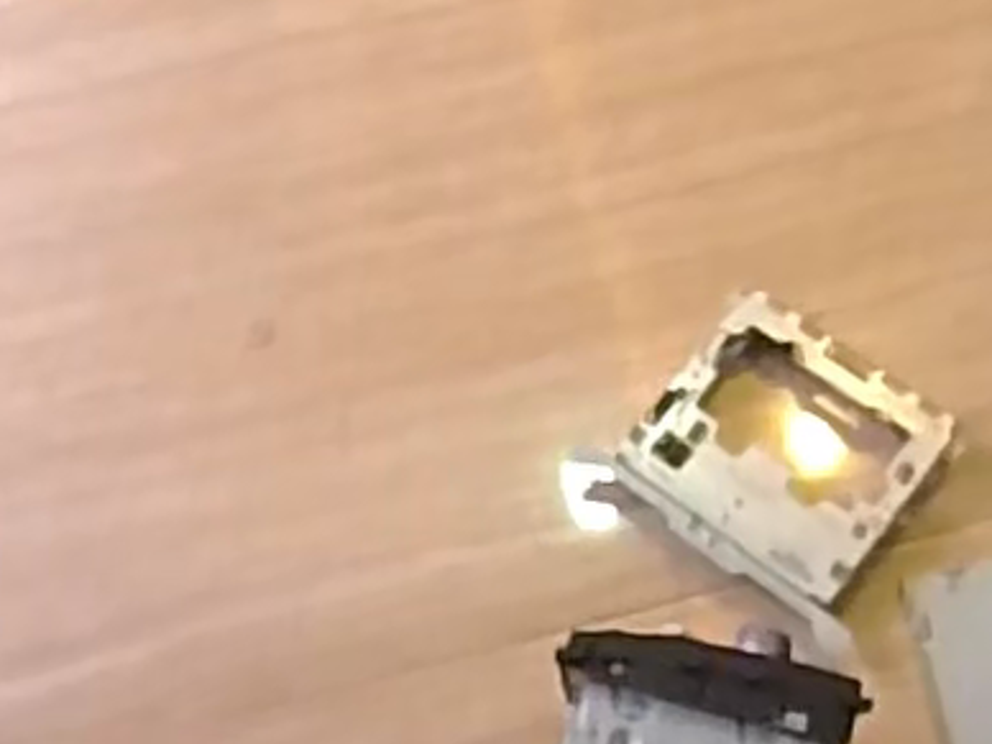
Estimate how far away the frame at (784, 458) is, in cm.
85.0
